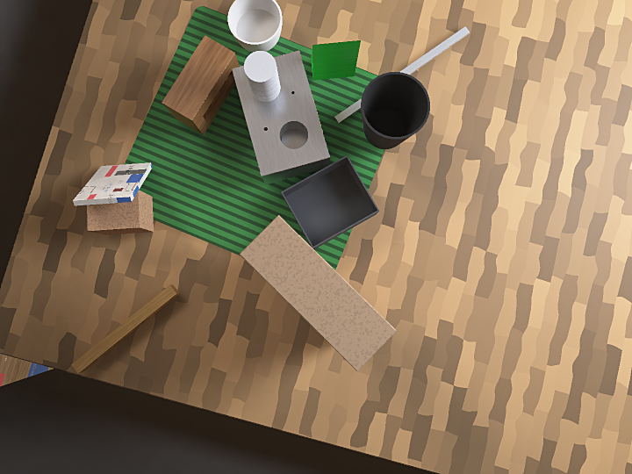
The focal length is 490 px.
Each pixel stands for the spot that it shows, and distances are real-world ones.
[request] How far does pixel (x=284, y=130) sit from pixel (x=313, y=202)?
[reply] 11.2 centimetres
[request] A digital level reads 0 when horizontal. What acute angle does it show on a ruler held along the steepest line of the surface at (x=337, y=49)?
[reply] 90°
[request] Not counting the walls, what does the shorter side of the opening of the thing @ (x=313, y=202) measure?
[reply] 8.7 centimetres
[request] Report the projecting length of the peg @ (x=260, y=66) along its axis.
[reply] 6.8 centimetres
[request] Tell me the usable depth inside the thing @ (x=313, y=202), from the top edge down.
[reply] 3.7 centimetres
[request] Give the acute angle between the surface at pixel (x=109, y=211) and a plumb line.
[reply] 90°
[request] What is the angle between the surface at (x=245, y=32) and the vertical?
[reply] 90°
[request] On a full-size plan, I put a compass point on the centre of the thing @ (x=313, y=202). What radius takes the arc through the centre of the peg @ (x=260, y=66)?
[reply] 18.0 centimetres
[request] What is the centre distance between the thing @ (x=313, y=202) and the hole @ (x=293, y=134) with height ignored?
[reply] 10.2 centimetres
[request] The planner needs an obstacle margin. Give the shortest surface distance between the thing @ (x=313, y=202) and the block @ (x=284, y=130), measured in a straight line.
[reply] 0.5 centimetres
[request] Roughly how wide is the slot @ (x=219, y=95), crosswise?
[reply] 2.6 centimetres
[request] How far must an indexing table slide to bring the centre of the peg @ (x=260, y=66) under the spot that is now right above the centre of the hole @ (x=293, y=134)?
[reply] 7.8 centimetres
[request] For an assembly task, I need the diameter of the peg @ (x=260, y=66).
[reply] 4.1 centimetres
